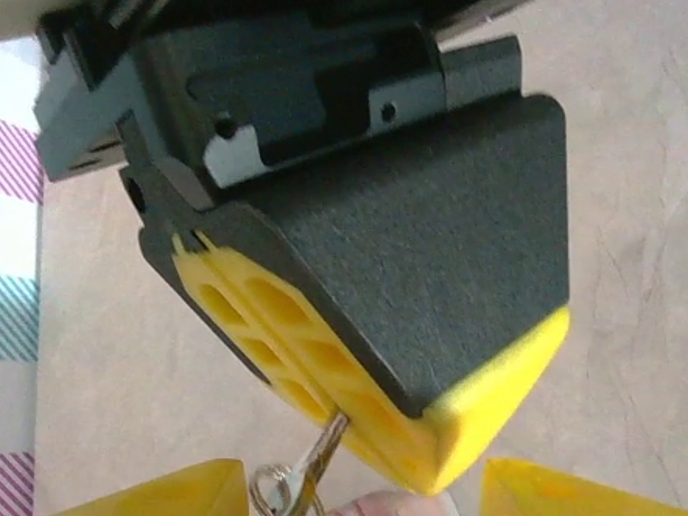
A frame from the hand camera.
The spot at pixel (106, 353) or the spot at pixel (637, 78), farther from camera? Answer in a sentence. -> Comparing the spot at pixel (106, 353) with the spot at pixel (637, 78), the object at greater depth is the spot at pixel (106, 353).
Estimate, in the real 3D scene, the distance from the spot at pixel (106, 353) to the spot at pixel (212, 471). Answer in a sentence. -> The spot at pixel (212, 471) lies at a distance from the spot at pixel (106, 353) of about 0.530 meters.
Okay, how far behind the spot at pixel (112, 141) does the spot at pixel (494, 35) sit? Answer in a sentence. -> How much farther the spot at pixel (494, 35) is than the spot at pixel (112, 141) from the camera: 0.343 meters.
